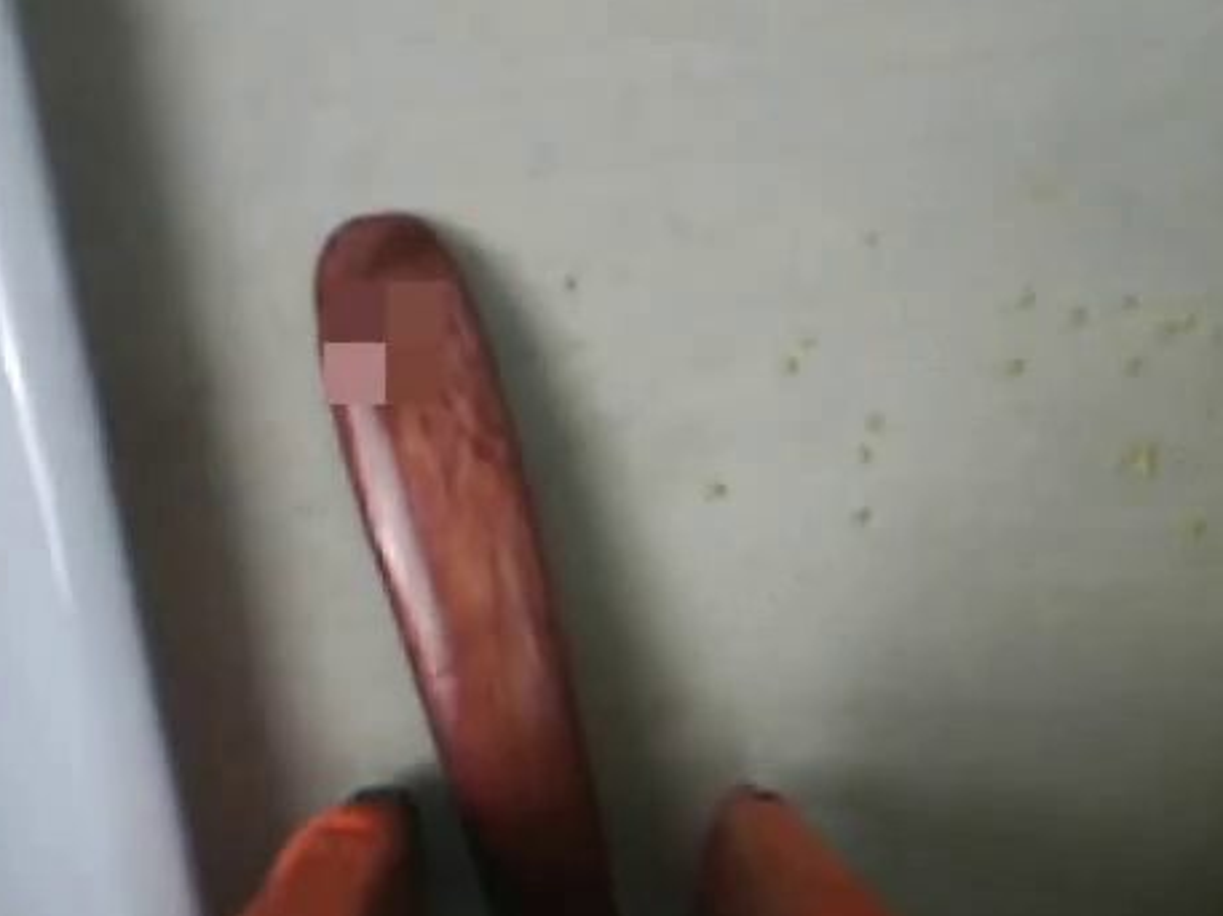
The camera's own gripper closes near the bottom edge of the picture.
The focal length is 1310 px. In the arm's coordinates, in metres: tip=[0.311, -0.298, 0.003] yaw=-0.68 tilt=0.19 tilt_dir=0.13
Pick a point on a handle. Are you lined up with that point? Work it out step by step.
Handle: at (445, 486)
Spot straight below the gripper: (578, 883)
Gap right in the picture ≈ -0.012 m
Gap up in the picture ≈ 0.038 m
Picture right, in the arm's axes = (cos(yaw), sin(yaw)) = (cos(-0.68), sin(-0.68)) = (0.778, -0.629)
Picture up, in the arm's axes = (-sin(yaw), cos(yaw)) = (0.629, 0.778)
Move = gap right · picture right + gap up · picture up = -0.012 · (0.778, -0.629) + 0.038 · (0.629, 0.778) = (0.015, 0.037) m
Goal = tip + move = (0.311, -0.298) + (0.015, 0.037) = (0.326, -0.261) m
Length of the move = √(0.015² + 0.037²) = 0.040 m
Lined up (within 0.02 m)? 0.040 ≥ 0.02, so no
